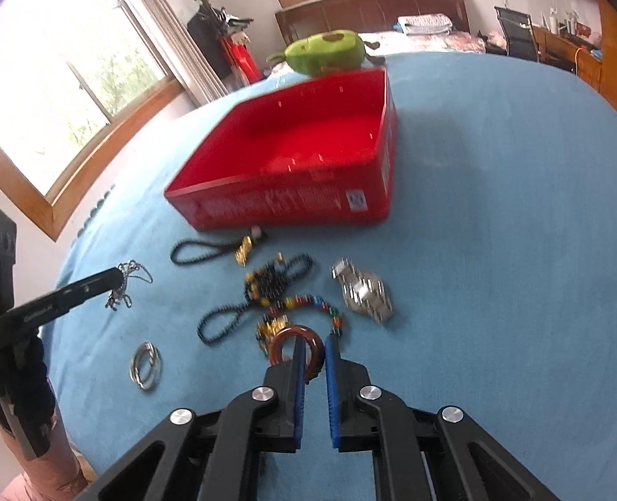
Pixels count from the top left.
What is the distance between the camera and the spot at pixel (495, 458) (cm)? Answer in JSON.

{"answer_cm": 3.8}

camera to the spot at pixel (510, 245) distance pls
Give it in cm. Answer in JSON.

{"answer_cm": 17.4}

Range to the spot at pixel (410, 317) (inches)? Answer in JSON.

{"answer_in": 6.9}

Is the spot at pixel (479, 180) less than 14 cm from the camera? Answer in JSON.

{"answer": false}

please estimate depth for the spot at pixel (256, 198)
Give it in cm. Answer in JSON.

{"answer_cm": 24.3}

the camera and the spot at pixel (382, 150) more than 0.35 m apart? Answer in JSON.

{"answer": false}

